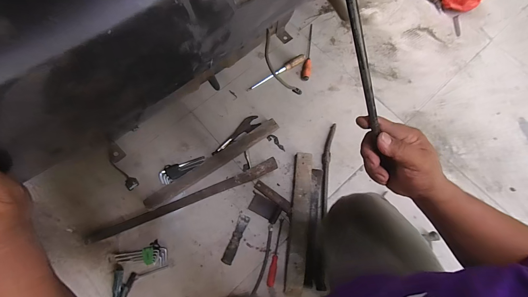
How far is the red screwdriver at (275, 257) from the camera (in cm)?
83.2
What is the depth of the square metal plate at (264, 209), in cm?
88.4
